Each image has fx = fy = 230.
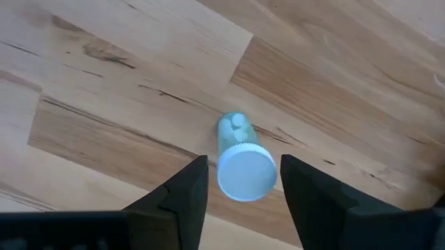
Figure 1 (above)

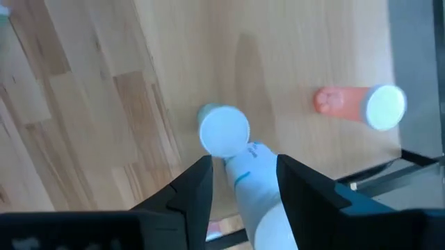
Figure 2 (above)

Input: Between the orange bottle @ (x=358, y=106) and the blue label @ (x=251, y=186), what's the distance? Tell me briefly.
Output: Close to 3.3 in.
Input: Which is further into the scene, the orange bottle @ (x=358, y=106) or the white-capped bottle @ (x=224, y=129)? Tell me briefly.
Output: Probably the orange bottle.
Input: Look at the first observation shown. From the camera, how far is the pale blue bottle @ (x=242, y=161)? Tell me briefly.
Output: It's about 3.7 in away.
